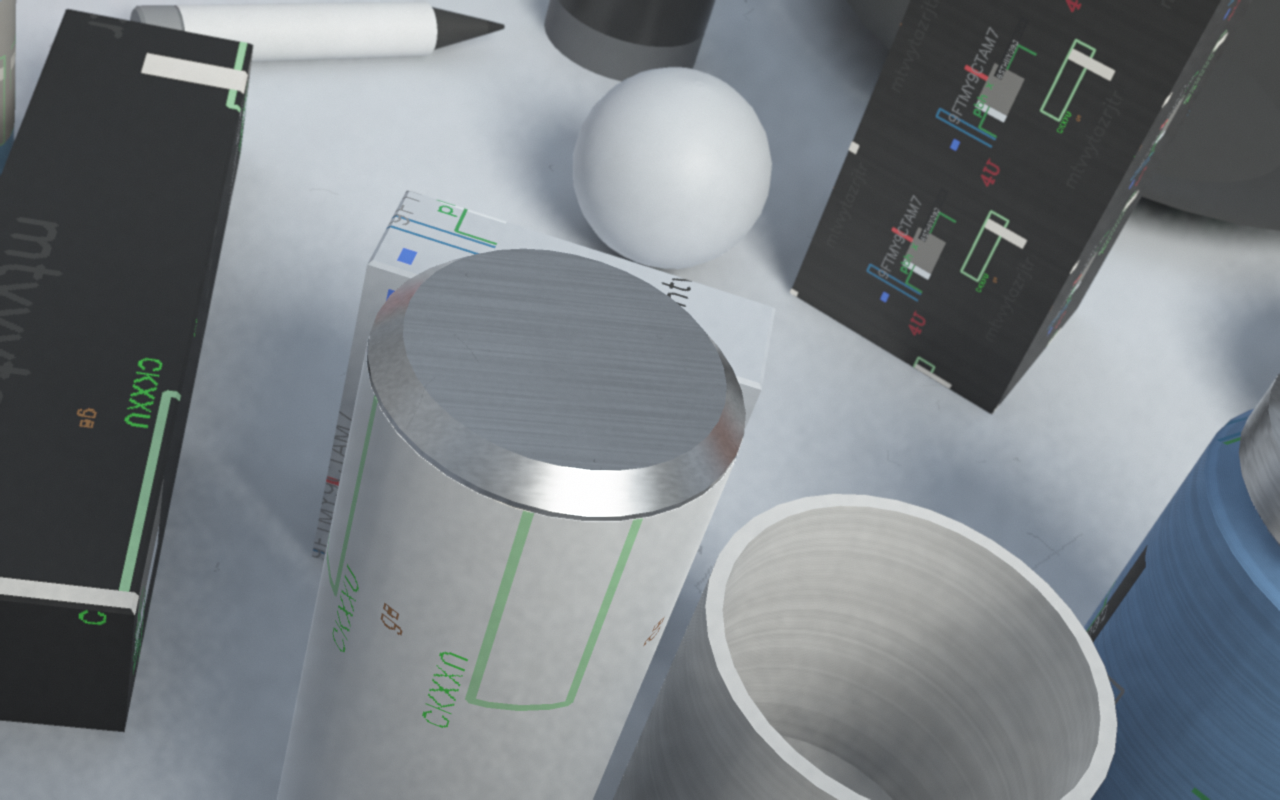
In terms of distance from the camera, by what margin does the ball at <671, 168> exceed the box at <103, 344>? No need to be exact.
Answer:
roughly 10 cm
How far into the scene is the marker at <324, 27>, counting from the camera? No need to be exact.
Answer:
roughly 49 cm
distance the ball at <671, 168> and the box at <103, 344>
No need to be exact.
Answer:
roughly 16 cm
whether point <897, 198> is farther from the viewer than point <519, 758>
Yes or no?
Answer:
yes
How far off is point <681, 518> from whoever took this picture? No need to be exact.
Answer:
roughly 21 cm
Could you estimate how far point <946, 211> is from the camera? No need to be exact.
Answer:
roughly 44 cm
